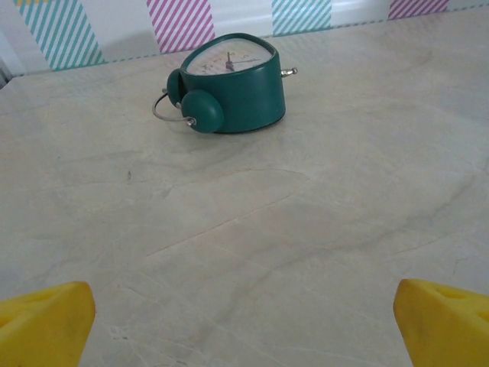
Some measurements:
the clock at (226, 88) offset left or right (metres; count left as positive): +0.011
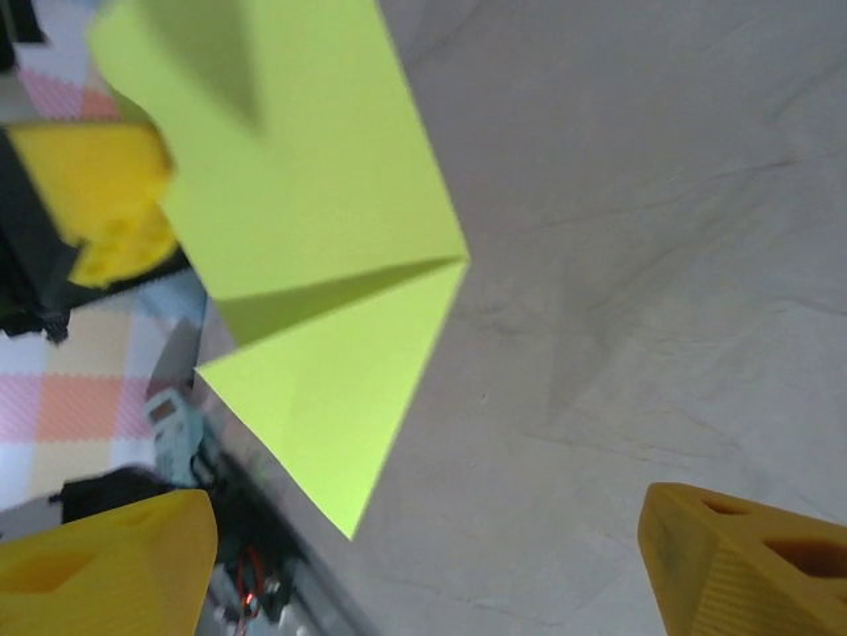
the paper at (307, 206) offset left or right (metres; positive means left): +0.031
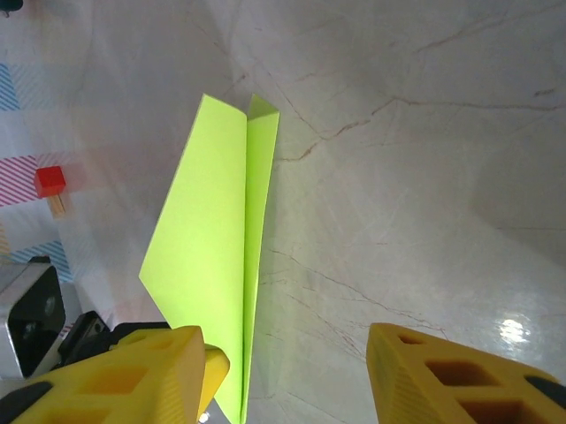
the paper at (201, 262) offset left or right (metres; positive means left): +0.039
